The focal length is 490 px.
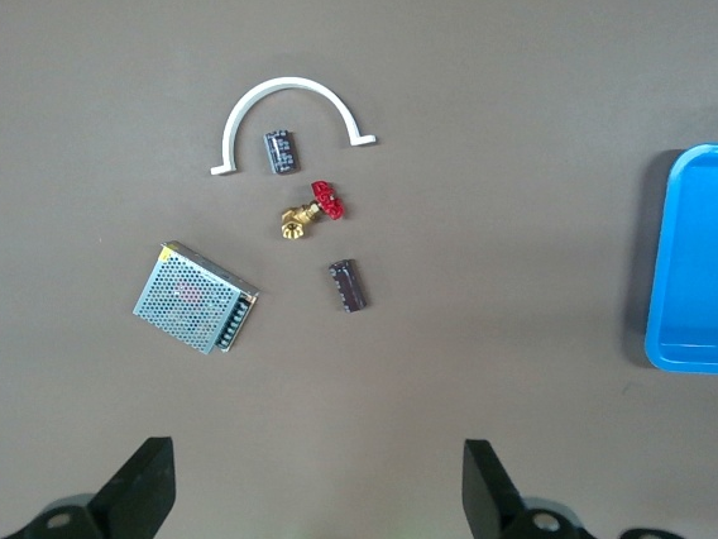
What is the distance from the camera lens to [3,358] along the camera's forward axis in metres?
0.670

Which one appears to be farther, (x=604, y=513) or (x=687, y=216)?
(x=604, y=513)

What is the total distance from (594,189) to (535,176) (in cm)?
7.2

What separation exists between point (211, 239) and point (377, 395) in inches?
11.67

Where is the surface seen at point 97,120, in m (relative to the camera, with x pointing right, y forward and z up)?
(-0.327, 0.607, 0.186)

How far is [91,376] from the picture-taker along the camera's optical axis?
0.668 m

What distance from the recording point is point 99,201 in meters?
0.625

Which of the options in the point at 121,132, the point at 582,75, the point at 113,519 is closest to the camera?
the point at 113,519

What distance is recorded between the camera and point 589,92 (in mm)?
569

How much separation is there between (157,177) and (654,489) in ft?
2.511

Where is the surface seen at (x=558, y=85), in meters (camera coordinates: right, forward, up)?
(0.229, 0.569, 0.211)

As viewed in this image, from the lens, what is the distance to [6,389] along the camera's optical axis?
678 millimetres

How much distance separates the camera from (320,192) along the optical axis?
56.1 centimetres

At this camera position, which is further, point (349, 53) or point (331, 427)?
point (331, 427)

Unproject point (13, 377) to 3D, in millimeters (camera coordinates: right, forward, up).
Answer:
(-490, 675, -153)

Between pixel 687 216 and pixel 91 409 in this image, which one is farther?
pixel 91 409

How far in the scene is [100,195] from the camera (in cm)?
62.3

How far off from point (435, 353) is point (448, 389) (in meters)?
0.052

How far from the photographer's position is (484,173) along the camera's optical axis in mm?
591

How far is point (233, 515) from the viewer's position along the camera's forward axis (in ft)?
2.273

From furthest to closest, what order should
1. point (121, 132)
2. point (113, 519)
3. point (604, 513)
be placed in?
point (604, 513)
point (121, 132)
point (113, 519)

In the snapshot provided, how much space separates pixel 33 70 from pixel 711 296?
34.55 inches

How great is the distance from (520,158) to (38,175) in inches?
23.86
